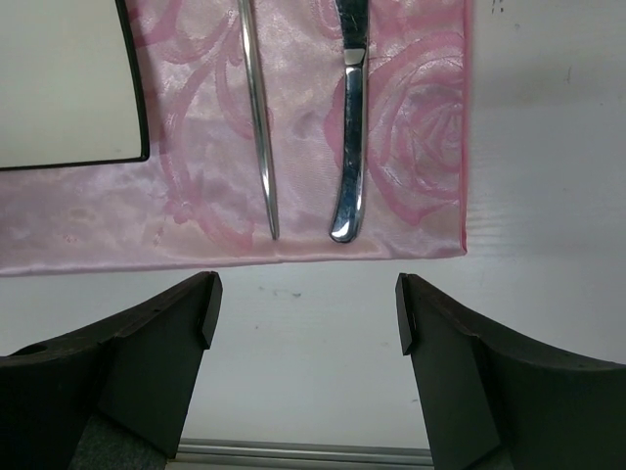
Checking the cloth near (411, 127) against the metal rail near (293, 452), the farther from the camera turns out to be the metal rail.
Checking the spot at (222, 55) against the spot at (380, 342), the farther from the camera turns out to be the spot at (380, 342).
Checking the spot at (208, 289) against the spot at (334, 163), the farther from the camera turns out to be the spot at (334, 163).
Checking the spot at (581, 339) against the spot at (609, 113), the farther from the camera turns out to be the spot at (581, 339).
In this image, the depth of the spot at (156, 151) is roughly 23.5 centimetres.
